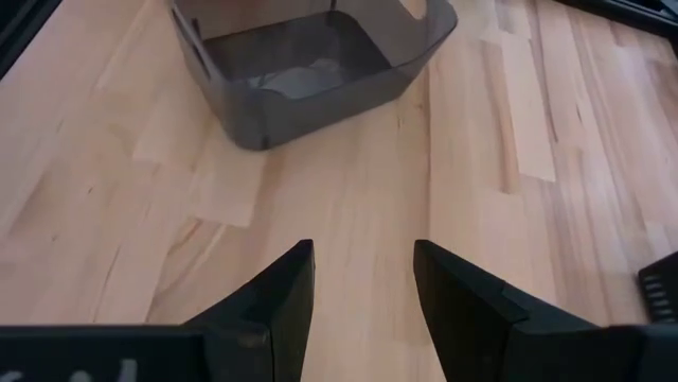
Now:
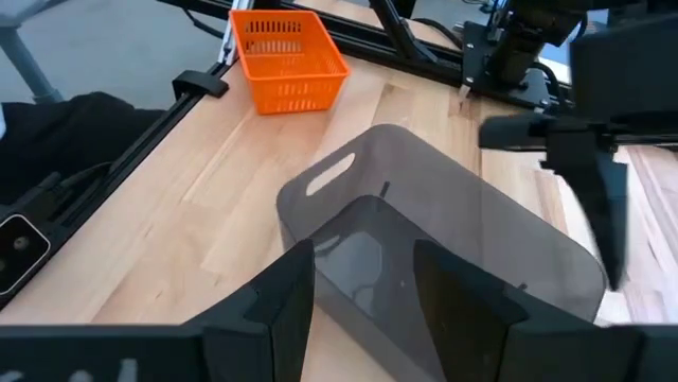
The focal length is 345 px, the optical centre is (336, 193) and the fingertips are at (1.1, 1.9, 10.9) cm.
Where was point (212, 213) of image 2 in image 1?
[136, 99]
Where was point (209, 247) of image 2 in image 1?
[139, 136]
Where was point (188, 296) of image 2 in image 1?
[122, 188]
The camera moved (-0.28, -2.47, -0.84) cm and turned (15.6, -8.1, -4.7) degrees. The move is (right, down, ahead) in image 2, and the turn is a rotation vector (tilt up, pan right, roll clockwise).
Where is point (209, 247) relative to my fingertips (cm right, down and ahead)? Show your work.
Match in image 1: (139, 136)
Lens distortion: small
With the camera's turn undone = (139, 136) rotated by (-15.6, 8.1, 4.7) degrees = (202, 218)
Shift in y = 218 - 247 = -29 px
Pixels from centre = 218 - 193 = 25 px
Depth = (focal length × move down - pixels from centre × move ahead) / shift = (345 × (-2.47) - 25 × (-0.84)) / (-29) = (-852.15 - (-21)) / (-29) = -831.15 / (-29) = 28.7 cm
Right of the camera ≈ -10.7 cm
Down from the camera ≈ 4.6 cm
Offset = (right, down, depth) - fingertips = (-10.7, 4.6, 28.7) - (1.1, 1.9, 10.9) = (-11.8, 2.7, 17.8) cm
Between the fingers? no
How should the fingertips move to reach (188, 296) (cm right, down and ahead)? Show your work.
Match in image 1: (122, 188)
Lens distortion: small
With the camera's turn undone = (122, 188) rotated by (-15.6, 8.1, 4.7) degrees = (177, 266)
Shift in y = 266 - 296 = -30 px
Pixels from centre = 266 - 193 = 73 px
Depth = (focal length × move down - pixels from centre × move ahead) / shift = (345 × (-2.47) - 73 × (-0.84)) / (-30) = (-852.15 - (-61.32)) / (-30) = -790.83 / (-30) = 26.4 cm
Right of the camera ≈ -11.5 cm
Down from the camera ≈ 8.0 cm
Offset = (right, down, depth) - fingertips = (-11.5, 8.0, 26.4) - (1.1, 1.9, 10.9) = (-12.6, 6.1, 15.5) cm
Between the fingers? no
